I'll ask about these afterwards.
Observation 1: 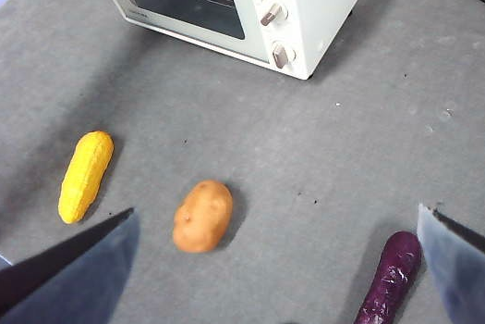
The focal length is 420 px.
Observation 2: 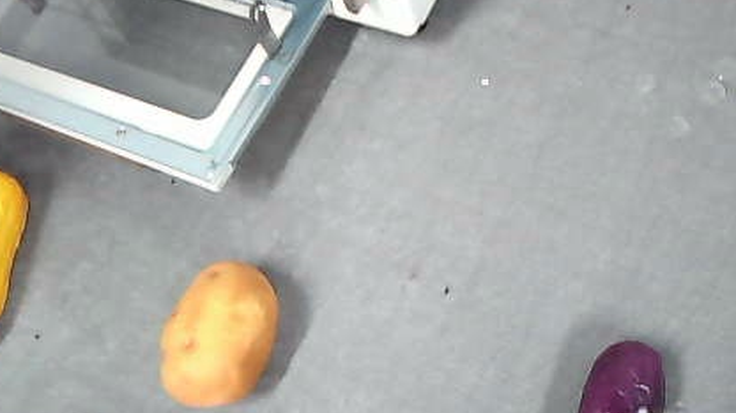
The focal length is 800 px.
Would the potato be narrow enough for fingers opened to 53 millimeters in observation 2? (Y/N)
N
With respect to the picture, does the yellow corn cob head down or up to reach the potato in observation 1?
down
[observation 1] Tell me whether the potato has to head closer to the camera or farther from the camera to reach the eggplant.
closer
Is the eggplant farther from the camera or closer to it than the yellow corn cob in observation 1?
closer
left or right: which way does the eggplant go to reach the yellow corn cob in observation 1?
left
